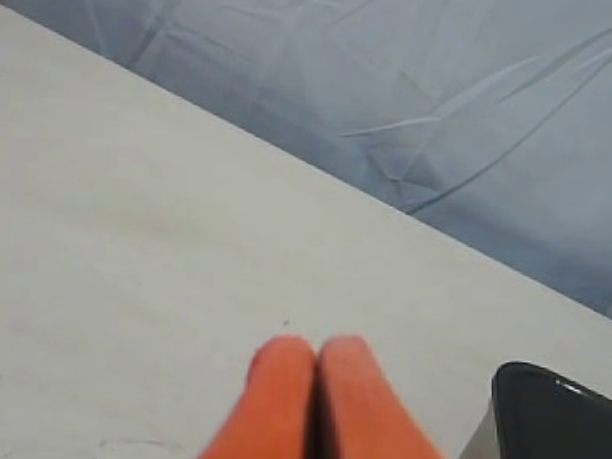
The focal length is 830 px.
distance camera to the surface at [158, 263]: 19 in
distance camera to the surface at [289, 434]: 4 in
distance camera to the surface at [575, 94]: 28 in
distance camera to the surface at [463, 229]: 31 in
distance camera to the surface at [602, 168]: 29 in
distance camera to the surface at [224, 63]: 28 in
